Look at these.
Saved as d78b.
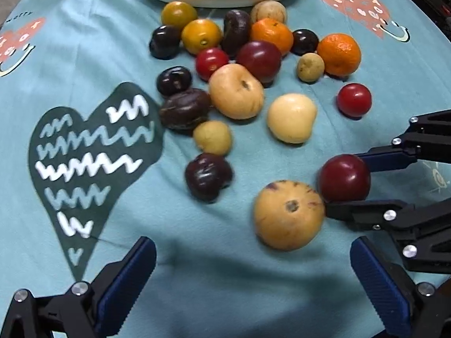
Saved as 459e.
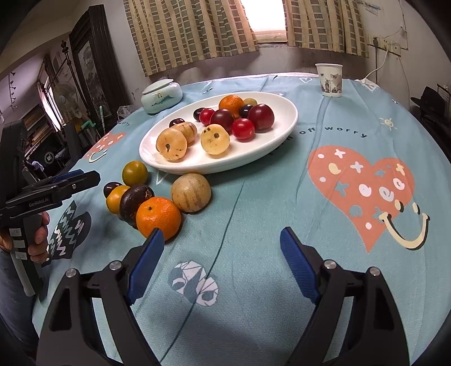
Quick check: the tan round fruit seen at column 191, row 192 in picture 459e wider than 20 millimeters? Yes
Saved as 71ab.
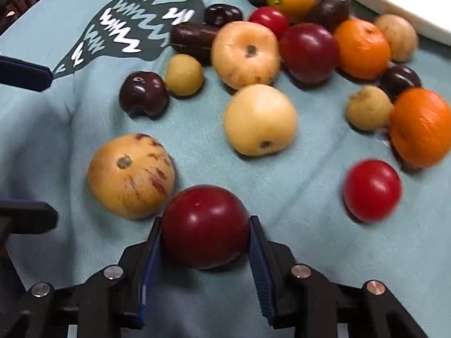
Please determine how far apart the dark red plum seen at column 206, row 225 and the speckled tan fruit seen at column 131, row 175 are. The estimated distance from the speckled tan fruit seen at column 131, row 175 to the dark red plum seen at column 206, row 225 is 45 millimeters.
